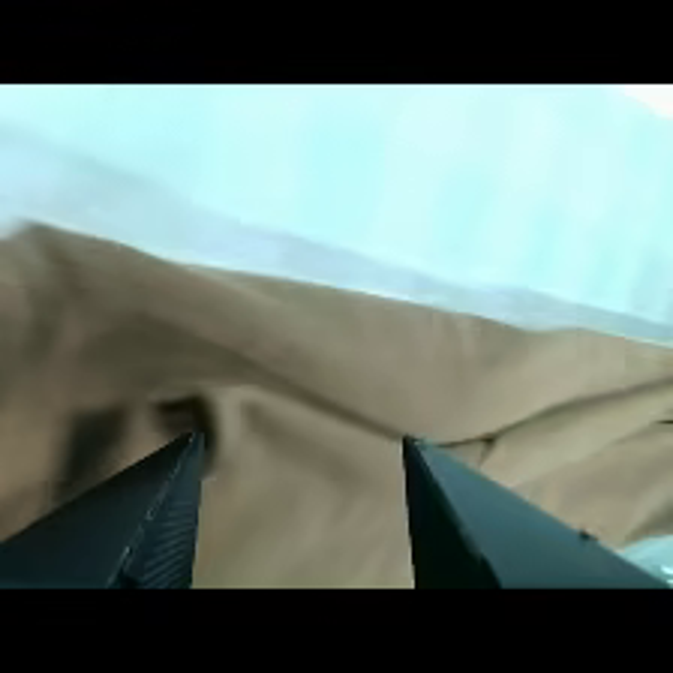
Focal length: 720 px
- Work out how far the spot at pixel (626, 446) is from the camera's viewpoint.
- Around 20.6 inches
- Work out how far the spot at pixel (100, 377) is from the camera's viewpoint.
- Around 8.3 inches
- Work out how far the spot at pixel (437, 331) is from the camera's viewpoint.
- Around 12.6 inches
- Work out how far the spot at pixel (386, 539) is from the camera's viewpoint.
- Around 13.0 inches
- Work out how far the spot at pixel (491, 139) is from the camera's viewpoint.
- Around 12.1 inches
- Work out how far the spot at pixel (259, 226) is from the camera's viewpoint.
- Around 9.3 inches
